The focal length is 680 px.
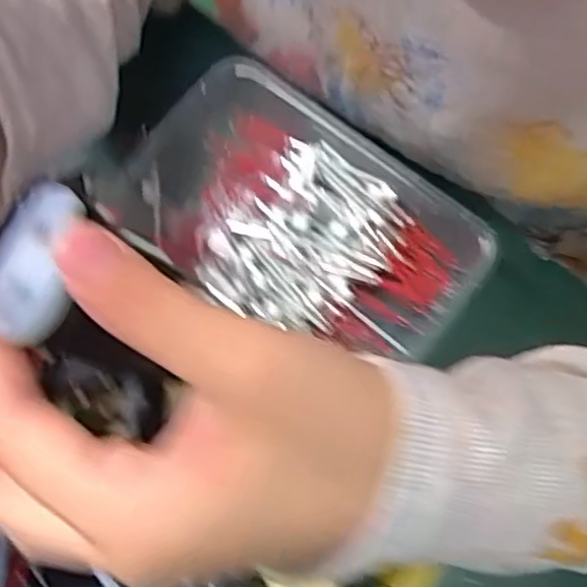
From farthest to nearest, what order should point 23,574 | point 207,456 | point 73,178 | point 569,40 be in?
point 73,178, point 23,574, point 569,40, point 207,456

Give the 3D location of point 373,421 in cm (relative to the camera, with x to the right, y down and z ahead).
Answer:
(1.9, 3.0, 15.4)

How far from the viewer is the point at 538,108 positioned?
248 mm

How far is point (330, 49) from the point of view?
0.307 metres

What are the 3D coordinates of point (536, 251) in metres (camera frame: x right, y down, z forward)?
(0.131, -0.023, 0.353)

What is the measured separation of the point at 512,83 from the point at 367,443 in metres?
0.162

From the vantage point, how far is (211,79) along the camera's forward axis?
0.335m

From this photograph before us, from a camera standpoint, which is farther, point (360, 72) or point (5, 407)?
point (360, 72)

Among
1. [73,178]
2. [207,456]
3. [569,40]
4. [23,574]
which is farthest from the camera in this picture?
[73,178]

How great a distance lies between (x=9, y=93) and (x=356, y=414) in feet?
0.537

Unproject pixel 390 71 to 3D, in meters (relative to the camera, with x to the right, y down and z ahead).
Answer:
(0.040, -0.091, 0.276)

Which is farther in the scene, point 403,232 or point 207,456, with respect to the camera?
point 403,232

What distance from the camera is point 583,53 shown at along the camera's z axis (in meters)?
0.218

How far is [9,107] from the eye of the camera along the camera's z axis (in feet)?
0.772

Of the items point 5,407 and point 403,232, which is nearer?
point 5,407

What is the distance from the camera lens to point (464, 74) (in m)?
0.260

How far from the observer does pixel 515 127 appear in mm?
263

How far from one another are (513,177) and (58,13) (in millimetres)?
197

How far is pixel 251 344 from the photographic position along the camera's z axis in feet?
0.513

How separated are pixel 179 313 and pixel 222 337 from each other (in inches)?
0.44

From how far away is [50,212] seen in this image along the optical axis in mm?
163

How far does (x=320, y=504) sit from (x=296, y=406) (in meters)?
0.023

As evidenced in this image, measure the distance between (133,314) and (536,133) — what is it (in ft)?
0.594
